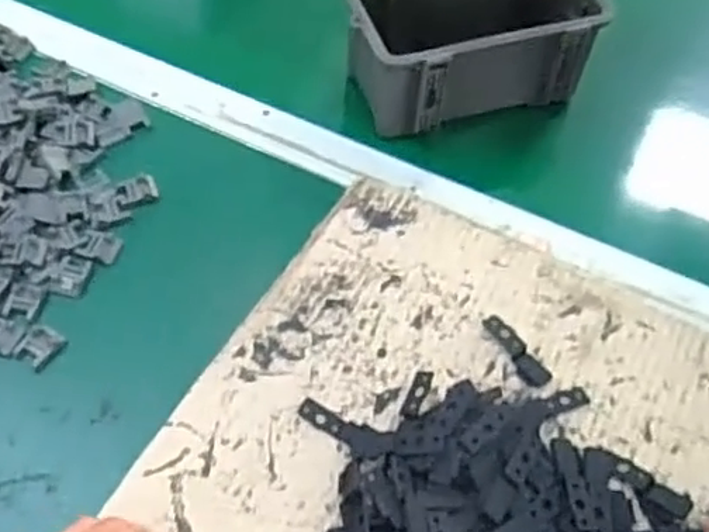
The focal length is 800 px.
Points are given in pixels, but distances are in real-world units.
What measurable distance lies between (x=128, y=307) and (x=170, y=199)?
0.09 meters

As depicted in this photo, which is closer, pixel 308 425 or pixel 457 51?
pixel 308 425

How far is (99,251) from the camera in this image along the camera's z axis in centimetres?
52.0

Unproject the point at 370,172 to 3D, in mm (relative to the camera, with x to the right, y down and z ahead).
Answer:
(11, -66, 568)

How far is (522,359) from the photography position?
0.49 metres

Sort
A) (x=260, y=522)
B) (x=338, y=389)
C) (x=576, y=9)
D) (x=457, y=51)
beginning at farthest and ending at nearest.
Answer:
(x=576, y=9)
(x=457, y=51)
(x=338, y=389)
(x=260, y=522)

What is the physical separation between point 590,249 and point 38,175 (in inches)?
14.83

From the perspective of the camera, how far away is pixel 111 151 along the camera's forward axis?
573mm

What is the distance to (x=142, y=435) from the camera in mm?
449

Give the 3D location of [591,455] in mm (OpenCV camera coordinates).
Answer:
(130, 104, 450)

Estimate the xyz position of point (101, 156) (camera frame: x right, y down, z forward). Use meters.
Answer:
(-0.182, -0.078, 0.568)

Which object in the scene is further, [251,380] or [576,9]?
[576,9]

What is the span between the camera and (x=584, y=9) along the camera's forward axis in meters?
0.60

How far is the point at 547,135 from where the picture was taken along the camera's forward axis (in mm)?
658

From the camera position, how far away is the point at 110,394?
46.5 cm

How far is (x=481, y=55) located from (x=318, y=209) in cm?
15.1

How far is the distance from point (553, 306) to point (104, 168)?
0.32 metres

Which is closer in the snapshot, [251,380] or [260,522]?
[260,522]

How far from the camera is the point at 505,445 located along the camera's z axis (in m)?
0.43

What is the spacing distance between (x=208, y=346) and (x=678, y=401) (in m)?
0.28

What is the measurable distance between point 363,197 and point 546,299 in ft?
0.45

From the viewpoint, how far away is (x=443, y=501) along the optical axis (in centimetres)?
42.0

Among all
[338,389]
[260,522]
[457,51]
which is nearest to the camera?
[260,522]
